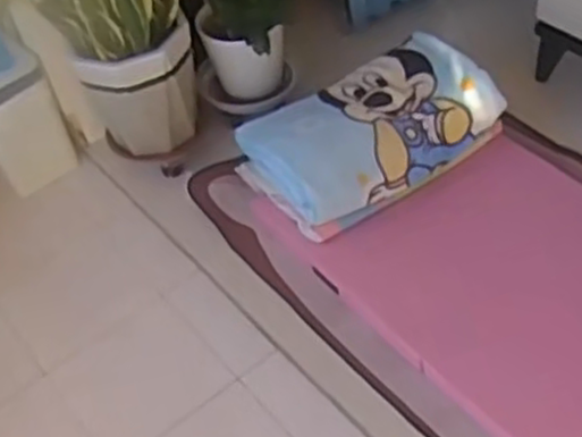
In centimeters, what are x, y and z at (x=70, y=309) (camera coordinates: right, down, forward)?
(-49.9, 20.7, 186.8)

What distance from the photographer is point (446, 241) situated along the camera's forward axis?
5.756 feet

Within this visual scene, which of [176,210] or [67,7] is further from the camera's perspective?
[176,210]

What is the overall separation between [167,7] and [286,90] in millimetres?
501

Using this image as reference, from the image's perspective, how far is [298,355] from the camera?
165.6 centimetres

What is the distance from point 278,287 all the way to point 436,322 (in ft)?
1.20

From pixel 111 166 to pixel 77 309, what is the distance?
1.453ft

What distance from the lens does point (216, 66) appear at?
207.7 cm

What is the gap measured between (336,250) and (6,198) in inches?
36.06

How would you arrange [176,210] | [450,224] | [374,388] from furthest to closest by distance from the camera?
[176,210]
[450,224]
[374,388]

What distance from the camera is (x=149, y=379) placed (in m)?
1.71

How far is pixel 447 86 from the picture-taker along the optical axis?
188.1 centimetres

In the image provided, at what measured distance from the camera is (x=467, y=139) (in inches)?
73.69

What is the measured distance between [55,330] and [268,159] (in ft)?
2.00

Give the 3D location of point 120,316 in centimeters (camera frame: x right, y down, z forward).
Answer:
(-38.3, 22.1, 184.6)

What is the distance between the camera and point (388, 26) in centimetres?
245.1

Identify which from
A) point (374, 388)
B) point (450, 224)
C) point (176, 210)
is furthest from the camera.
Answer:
point (176, 210)

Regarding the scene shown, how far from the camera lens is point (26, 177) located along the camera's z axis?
6.914ft

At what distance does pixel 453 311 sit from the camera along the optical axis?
1.64m

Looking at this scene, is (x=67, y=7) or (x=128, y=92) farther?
(x=128, y=92)

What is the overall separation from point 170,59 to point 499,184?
80.0 centimetres

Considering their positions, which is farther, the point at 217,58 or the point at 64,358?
the point at 217,58

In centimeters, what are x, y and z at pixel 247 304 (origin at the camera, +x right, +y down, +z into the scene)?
(-9.4, 18.9, 177.4)
